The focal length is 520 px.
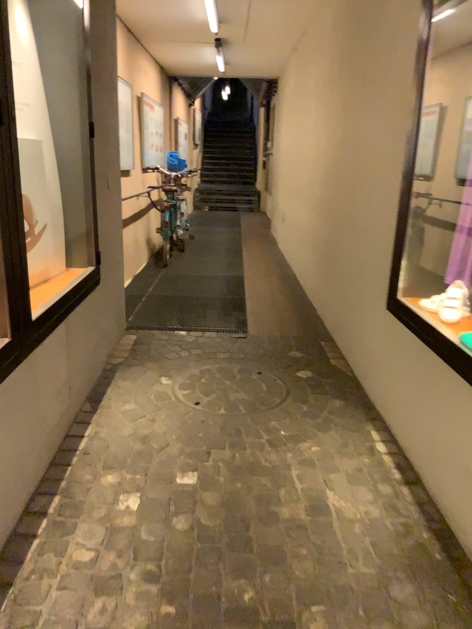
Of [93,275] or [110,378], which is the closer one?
[93,275]

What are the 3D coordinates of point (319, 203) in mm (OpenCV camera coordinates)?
(737, -904, 4570)

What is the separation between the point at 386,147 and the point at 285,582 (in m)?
2.14

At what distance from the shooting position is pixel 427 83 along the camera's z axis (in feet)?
7.66

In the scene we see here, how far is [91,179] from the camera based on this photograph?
112 inches

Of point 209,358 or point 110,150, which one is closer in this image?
point 110,150

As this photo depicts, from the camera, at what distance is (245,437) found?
2459 millimetres

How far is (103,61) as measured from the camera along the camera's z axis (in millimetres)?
2600

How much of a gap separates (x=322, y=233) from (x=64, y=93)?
245cm

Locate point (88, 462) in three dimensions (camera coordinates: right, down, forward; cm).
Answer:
(-62, 65, 220)

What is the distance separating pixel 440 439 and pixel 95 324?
184 cm

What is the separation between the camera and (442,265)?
2406 millimetres

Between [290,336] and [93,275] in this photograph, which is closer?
[93,275]

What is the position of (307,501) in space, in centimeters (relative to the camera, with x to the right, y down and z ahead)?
(28, 75, 202)

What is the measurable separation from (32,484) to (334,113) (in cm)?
340

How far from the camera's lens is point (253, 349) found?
11.8ft

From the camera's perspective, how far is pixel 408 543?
182 centimetres

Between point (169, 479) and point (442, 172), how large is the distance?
5.82ft

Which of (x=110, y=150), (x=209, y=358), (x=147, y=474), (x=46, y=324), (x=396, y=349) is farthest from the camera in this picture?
(x=209, y=358)

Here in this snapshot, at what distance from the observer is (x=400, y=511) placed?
6.52ft

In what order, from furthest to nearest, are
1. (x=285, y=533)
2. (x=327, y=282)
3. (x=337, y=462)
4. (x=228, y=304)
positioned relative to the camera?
(x=228, y=304) > (x=327, y=282) > (x=337, y=462) > (x=285, y=533)

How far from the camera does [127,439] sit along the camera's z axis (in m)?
2.39

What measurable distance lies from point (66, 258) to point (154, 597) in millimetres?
1787
